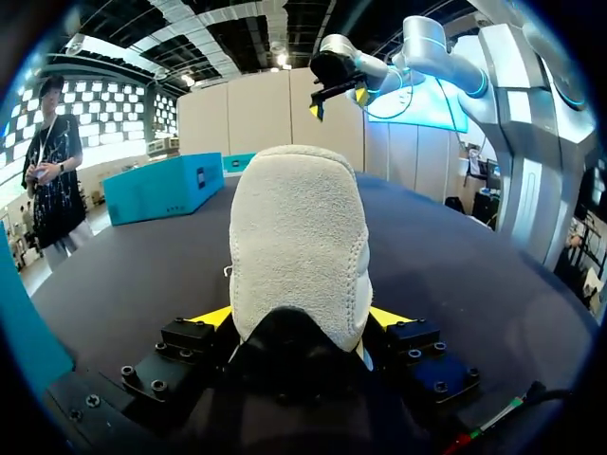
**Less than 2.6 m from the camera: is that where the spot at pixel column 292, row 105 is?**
yes

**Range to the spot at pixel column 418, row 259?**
22 cm

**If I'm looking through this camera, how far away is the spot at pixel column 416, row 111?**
143 cm

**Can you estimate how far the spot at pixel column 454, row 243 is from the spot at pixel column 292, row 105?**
225 cm

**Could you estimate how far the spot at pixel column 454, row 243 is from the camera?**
25 cm

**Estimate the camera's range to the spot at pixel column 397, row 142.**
209 cm

